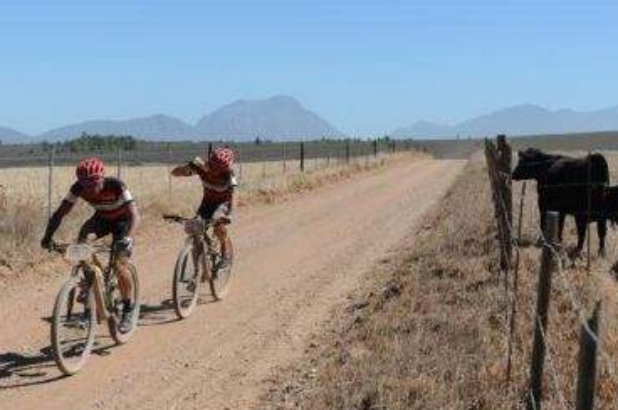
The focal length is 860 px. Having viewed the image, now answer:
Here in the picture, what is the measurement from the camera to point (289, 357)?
8920 mm

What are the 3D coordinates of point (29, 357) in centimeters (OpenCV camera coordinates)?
(-272, 148, 863)

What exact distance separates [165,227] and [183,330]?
28.1 feet

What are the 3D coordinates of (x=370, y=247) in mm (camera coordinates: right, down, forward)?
(1159, 807, 16260)

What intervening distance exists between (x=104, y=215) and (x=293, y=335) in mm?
2472

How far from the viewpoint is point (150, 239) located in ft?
55.3

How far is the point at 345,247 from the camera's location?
53.3ft

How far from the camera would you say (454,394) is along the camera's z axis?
6302 millimetres

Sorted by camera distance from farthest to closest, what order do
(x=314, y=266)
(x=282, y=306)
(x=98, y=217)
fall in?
1. (x=314, y=266)
2. (x=282, y=306)
3. (x=98, y=217)

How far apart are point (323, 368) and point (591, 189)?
7.52m

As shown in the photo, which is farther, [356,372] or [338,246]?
[338,246]

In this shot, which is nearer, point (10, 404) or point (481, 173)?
point (10, 404)

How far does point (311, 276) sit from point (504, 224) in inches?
158

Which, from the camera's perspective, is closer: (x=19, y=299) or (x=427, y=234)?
(x=19, y=299)

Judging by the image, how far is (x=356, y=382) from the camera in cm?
700

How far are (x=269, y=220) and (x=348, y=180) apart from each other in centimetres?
1632

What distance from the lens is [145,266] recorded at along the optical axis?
45.7 feet

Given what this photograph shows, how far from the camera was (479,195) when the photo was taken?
22.0m

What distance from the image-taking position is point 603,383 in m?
6.29

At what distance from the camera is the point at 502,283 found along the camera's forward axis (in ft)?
32.2

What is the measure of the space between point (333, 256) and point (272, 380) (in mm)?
7200

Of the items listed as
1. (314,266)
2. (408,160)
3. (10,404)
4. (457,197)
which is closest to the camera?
(10,404)

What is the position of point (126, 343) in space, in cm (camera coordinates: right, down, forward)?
(-189, 144, 915)
